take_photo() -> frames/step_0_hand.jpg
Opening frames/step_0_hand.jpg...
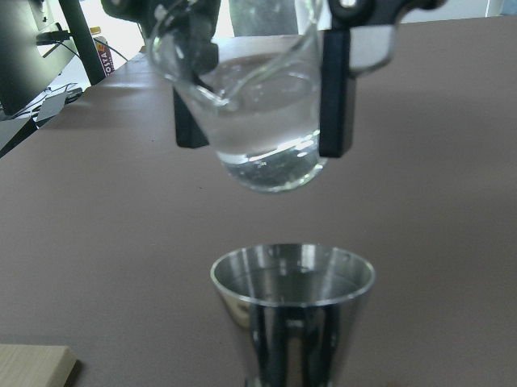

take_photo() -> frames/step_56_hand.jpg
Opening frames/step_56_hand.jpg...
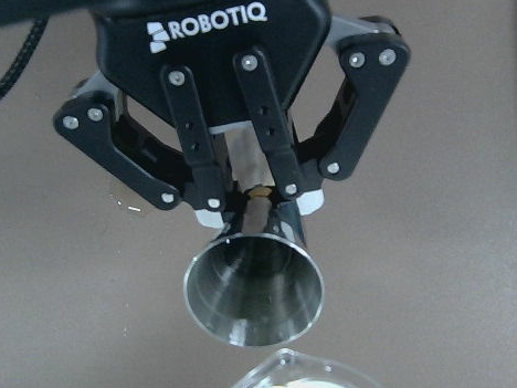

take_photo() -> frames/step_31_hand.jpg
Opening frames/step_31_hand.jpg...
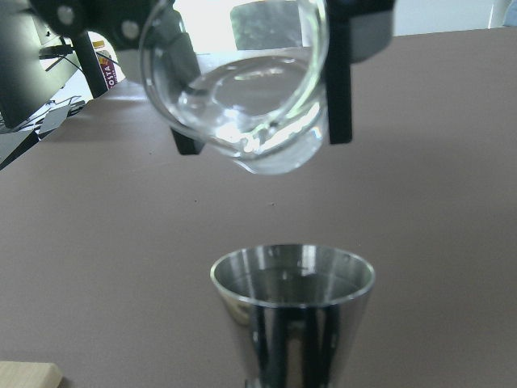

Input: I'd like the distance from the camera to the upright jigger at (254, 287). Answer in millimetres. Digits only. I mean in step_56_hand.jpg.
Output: 197
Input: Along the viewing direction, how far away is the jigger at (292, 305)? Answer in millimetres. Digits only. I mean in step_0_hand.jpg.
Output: 96
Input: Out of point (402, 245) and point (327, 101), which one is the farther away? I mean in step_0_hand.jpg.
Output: point (402, 245)
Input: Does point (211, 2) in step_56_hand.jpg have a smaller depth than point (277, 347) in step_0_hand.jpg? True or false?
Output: false
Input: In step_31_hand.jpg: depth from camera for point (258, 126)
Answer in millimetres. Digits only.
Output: 113
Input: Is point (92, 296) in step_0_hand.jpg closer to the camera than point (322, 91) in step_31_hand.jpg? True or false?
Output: false
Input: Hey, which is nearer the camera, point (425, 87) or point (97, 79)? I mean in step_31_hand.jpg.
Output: point (425, 87)
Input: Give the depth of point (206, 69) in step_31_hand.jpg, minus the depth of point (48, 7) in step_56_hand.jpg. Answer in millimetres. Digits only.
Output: 38
